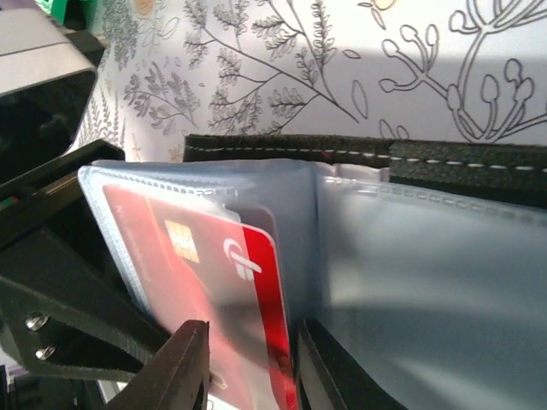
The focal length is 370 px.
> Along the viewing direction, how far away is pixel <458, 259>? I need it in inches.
3.3 in
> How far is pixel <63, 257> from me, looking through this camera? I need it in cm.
11.6 cm
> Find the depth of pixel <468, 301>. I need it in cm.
8.3 cm
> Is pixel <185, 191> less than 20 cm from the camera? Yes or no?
yes
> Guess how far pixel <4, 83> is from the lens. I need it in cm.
7.6 cm
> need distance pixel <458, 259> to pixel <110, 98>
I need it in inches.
10.6 in
